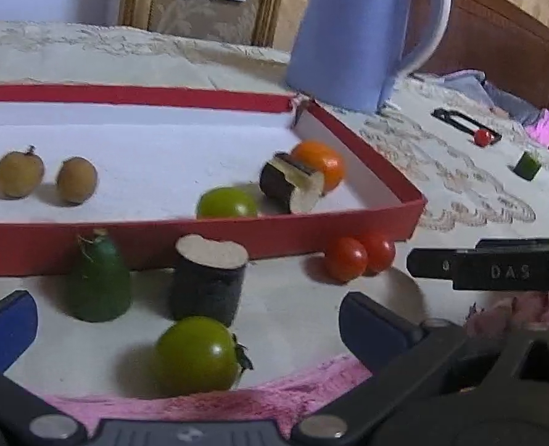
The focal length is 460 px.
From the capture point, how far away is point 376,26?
53.4 centimetres

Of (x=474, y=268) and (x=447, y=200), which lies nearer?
(x=474, y=268)

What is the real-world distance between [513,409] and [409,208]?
0.248 m

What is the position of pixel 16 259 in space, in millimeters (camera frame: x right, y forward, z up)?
(-116, 186, -19)

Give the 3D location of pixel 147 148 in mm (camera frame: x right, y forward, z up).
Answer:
(-96, 337, 57)

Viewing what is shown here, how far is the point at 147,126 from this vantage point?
0.367 m

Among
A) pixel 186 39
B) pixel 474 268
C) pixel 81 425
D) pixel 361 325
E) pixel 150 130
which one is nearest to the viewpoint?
pixel 81 425

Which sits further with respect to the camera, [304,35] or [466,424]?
[304,35]

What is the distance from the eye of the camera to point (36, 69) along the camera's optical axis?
435 mm

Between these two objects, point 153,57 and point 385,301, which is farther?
point 153,57

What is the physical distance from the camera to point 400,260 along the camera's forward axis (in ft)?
1.002

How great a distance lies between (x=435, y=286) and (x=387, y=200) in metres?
0.085

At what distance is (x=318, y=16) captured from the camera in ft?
1.813

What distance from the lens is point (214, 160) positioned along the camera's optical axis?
1.153 ft

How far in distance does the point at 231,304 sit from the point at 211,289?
1.4 centimetres

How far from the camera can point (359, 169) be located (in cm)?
37.8

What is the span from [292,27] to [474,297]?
105.0 centimetres

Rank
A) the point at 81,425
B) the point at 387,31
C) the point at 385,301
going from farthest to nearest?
1. the point at 387,31
2. the point at 385,301
3. the point at 81,425

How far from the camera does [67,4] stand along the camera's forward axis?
85.6cm

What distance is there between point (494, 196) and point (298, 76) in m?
0.298

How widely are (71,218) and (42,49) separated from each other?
0.364m

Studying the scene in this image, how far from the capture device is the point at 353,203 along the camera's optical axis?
355 millimetres

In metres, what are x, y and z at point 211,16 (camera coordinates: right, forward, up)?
(-0.134, 0.986, 0.478)
